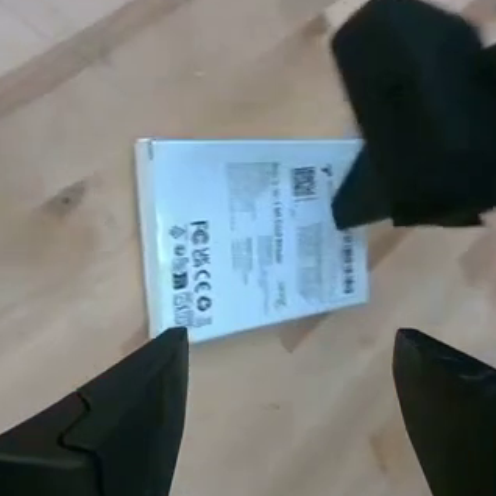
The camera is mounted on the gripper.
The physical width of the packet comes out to 0.08 m.
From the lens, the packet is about 0.22 m away.
